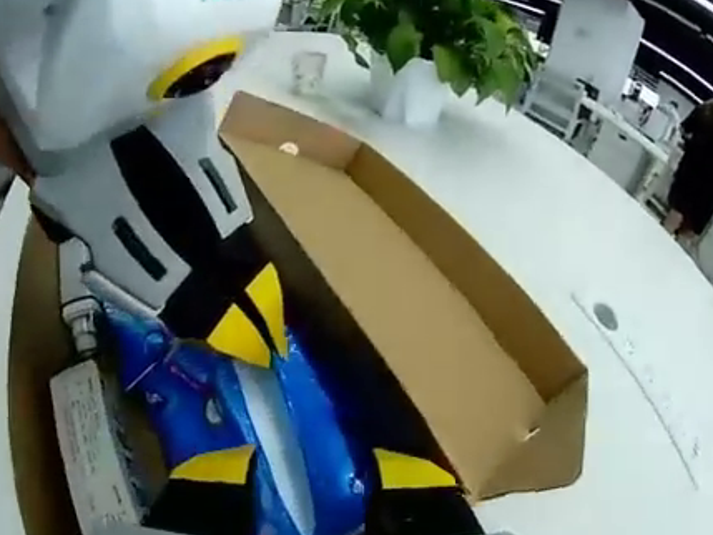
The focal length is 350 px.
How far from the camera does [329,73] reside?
782 mm

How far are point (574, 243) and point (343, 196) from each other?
0.341 metres

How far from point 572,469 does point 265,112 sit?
12.24 inches

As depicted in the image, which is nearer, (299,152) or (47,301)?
(47,301)

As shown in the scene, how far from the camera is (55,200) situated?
76 mm

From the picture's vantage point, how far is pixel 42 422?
103 millimetres

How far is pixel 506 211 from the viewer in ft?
1.410

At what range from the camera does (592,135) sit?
253.8 centimetres

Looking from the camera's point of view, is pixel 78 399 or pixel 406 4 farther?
pixel 406 4

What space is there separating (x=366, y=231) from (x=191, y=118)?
161mm

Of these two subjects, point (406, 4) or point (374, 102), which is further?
point (374, 102)

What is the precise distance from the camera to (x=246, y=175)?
209 mm

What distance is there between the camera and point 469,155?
0.542m

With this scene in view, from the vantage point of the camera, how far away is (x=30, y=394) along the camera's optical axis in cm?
10.3

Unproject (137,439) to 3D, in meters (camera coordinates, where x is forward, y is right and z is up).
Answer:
(0.151, -0.121, -0.097)

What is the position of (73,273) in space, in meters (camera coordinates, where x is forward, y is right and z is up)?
(0.190, -0.198, -0.001)

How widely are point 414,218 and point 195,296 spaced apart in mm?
220

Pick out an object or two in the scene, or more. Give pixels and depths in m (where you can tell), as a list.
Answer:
- blue pack [263, 441]
- box [39, 407]: 0.105 m
